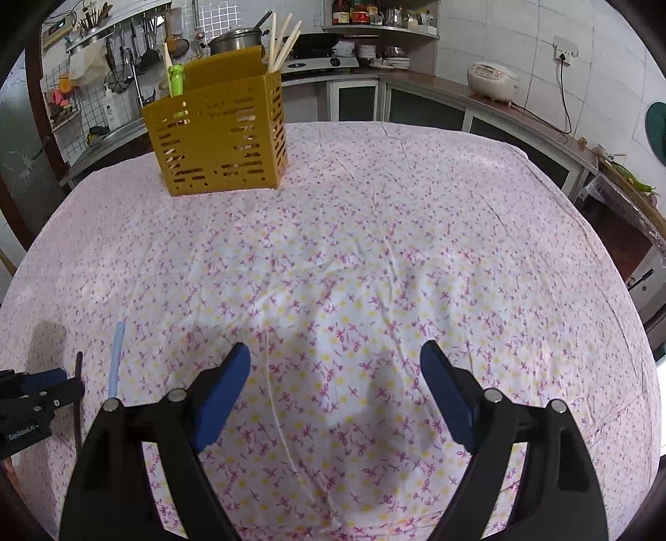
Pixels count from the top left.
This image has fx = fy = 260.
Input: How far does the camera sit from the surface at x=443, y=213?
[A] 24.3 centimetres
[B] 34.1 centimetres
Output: [A] 24.3 centimetres
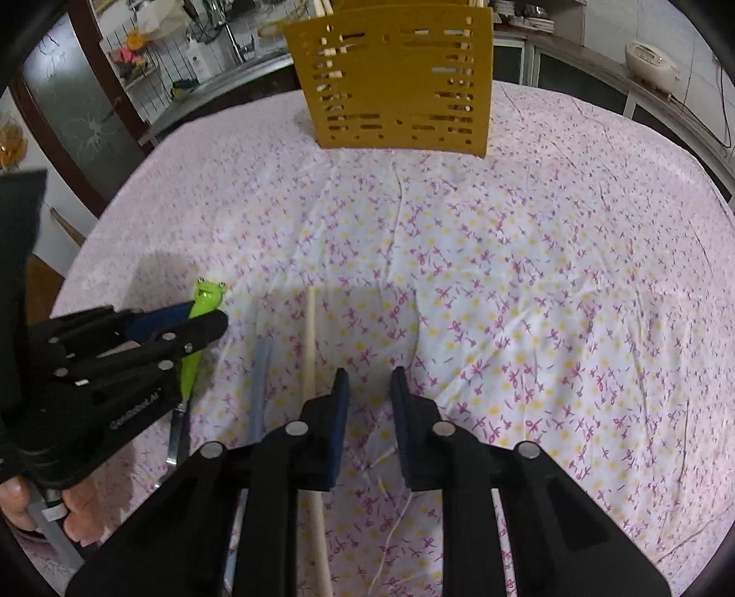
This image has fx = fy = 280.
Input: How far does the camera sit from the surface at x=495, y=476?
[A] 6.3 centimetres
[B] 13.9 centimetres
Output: [A] 6.3 centimetres
